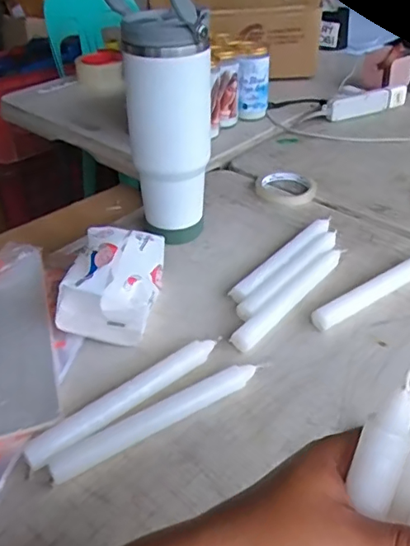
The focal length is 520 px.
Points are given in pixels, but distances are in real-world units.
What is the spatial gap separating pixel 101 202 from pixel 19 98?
0.45m

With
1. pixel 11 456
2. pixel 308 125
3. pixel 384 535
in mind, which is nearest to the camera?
pixel 384 535

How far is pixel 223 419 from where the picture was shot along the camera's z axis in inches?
18.62

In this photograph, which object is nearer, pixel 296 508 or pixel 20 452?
pixel 296 508

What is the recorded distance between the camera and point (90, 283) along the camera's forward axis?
51.0cm

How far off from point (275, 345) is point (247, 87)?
2.060 ft

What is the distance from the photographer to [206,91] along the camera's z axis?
603 millimetres

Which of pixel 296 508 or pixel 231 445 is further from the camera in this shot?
pixel 231 445

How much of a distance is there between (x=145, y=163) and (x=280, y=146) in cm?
41.0

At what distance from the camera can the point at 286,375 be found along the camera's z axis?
19.82 inches

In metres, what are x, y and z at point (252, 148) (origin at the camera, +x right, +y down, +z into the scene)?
(0.087, -0.231, 0.960)

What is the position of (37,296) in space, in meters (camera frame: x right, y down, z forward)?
(-0.183, 0.026, 0.570)

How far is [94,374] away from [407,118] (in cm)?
81.5

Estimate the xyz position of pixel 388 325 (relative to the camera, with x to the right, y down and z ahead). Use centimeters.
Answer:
(19.5, 5.5, 56.7)

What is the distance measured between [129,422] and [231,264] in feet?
0.89

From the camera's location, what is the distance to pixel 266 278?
61.1 centimetres

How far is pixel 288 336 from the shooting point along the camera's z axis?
0.55m

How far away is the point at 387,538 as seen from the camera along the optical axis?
0.24 meters

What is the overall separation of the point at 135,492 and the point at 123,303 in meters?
0.17

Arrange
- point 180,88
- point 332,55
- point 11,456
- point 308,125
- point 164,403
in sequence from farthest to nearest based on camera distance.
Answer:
point 332,55 > point 308,125 > point 180,88 > point 164,403 > point 11,456

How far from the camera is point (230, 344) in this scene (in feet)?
1.77

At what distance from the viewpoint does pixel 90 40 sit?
1.86 m

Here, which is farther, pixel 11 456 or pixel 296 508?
pixel 11 456
